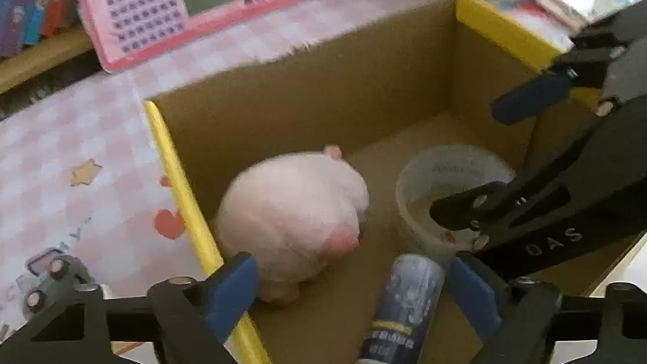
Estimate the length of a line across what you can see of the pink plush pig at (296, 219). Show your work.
Physical size ≈ 7.1 cm
Edges: (251, 166), (333, 263)
Size in pixels = √((333 - 251)² + (263 - 166)²) = 127 px
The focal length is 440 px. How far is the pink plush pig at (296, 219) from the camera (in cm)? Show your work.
Distance from the camera = focal length · physical size / size in pixels = 440 · 7.1 / 127 = 24.6 cm
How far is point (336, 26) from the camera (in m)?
0.52
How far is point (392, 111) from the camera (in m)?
0.36
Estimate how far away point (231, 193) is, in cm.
23.6
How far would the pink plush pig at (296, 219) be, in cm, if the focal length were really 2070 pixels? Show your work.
Distance from the camera = focal length · physical size / size in pixels = 2070 · 7.1 / 127 = 115.7 cm
